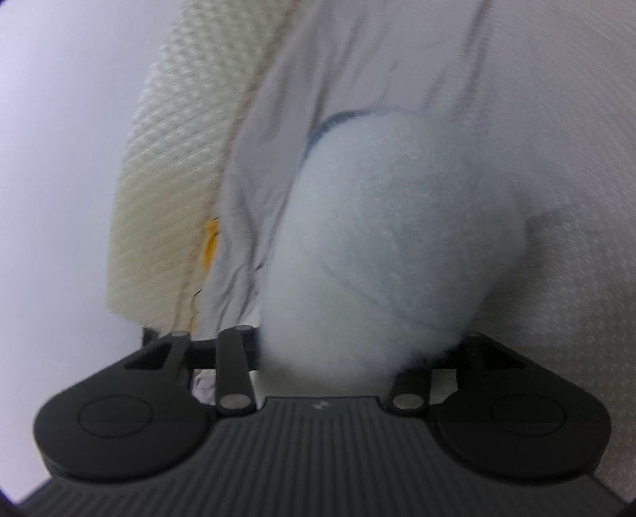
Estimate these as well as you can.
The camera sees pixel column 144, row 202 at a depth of 91.1 centimetres.
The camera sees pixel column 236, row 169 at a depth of 64.5 centimetres.
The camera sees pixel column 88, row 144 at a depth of 82.4 centimetres.
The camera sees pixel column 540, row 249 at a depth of 11.4 centimetres.
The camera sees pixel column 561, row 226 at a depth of 10.5 centimetres.
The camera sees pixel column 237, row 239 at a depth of 69.4 centimetres.
